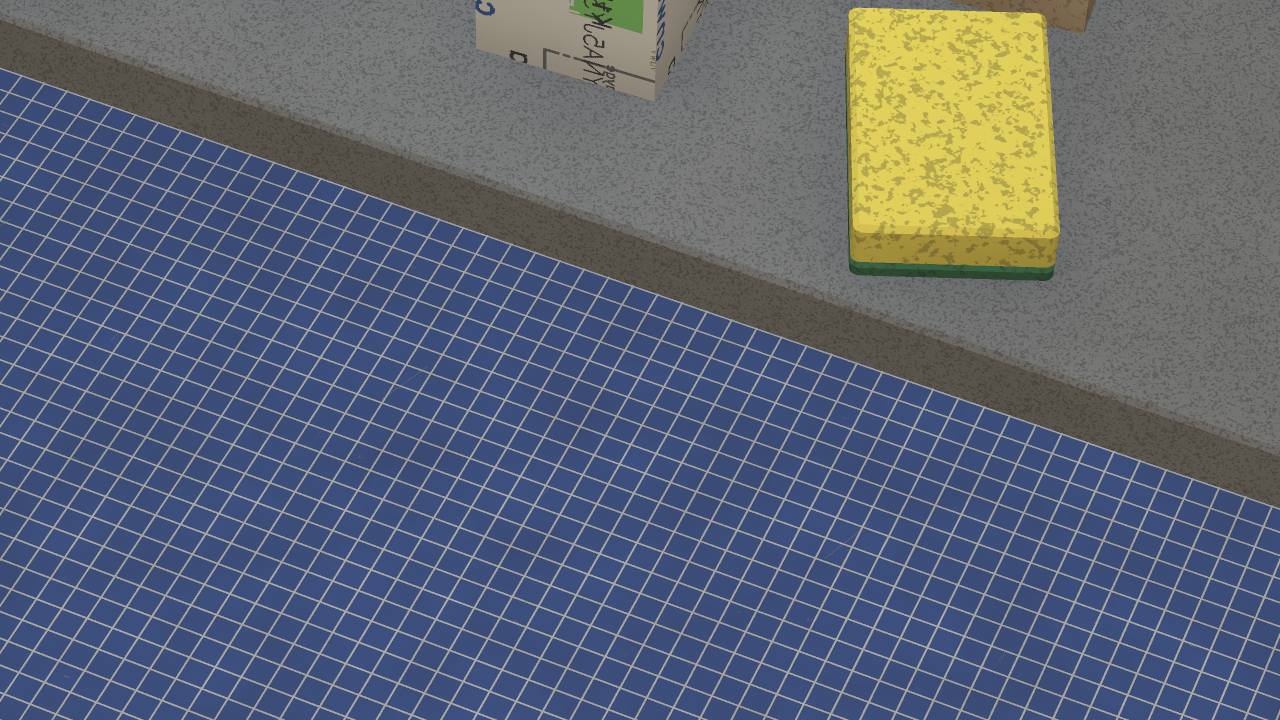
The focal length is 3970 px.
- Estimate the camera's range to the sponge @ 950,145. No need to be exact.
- 139 centimetres
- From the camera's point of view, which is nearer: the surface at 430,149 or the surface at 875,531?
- The surface at 430,149
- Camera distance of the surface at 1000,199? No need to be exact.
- 138 centimetres
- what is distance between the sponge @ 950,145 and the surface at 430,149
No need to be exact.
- 19 centimetres
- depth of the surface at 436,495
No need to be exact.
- 244 centimetres
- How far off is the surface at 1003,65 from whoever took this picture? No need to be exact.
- 142 centimetres
